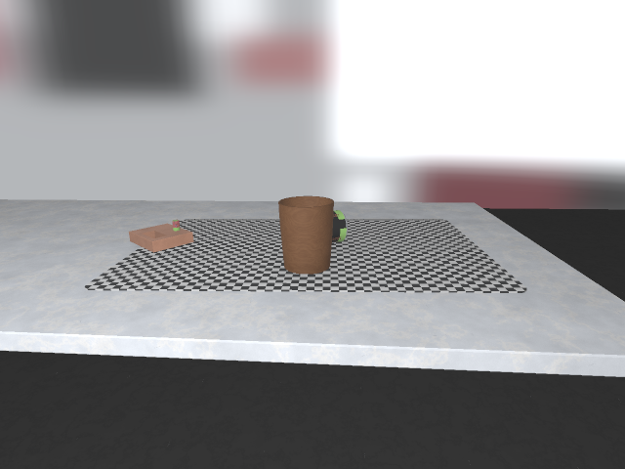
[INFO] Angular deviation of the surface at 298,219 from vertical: 2 deg
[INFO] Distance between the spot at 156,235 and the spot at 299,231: 14.7 inches
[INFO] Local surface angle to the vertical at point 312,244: 3 deg
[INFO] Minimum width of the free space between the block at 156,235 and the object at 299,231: 9.4 inches
